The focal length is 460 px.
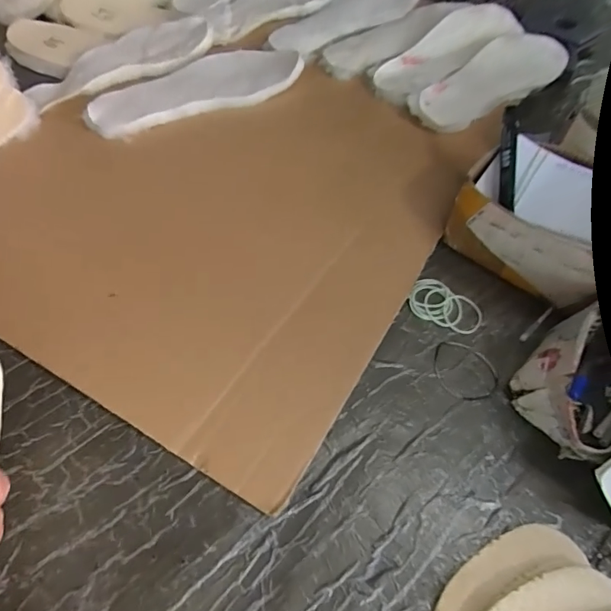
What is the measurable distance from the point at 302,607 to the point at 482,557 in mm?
137

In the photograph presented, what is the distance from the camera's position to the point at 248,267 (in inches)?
25.38

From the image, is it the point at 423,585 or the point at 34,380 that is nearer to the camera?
the point at 423,585

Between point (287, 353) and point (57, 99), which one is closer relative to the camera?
point (287, 353)

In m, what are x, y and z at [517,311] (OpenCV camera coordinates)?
(0.218, 0.006, 0.474)

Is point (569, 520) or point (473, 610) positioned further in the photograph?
point (569, 520)

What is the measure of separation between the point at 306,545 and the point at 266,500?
0.145 feet

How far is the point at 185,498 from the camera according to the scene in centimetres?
36.1

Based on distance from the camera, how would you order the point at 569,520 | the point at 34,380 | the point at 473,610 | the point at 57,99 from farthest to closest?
the point at 57,99, the point at 34,380, the point at 569,520, the point at 473,610

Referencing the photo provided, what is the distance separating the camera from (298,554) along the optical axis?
344 mm

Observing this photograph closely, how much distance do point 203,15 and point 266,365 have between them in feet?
1.779

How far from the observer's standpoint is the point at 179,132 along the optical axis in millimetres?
589

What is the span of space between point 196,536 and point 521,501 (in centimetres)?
25.7

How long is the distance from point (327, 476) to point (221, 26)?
634 millimetres

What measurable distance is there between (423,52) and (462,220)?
31.3 cm

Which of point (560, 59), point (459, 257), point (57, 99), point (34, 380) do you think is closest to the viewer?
point (34, 380)

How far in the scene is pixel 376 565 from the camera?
0.341 meters

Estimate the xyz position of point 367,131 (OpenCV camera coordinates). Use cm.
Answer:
(8.1, -22.5, 59.8)

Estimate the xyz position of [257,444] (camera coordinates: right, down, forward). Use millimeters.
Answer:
(-40, 116, 386)

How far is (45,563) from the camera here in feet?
1.076

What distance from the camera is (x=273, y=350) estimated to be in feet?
1.409

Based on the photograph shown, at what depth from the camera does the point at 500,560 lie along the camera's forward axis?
339mm

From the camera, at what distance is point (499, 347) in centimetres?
45.1
